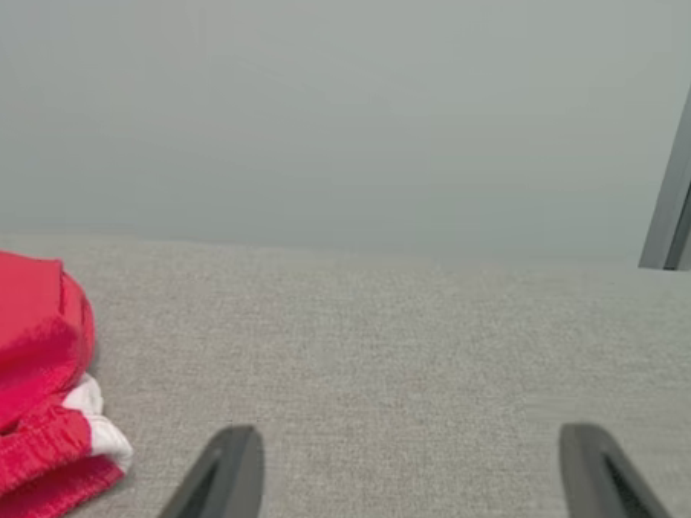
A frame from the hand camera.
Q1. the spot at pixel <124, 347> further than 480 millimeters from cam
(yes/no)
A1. No

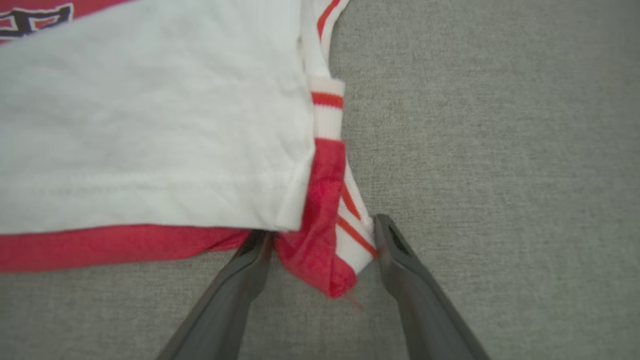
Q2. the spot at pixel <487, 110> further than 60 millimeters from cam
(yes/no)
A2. Yes

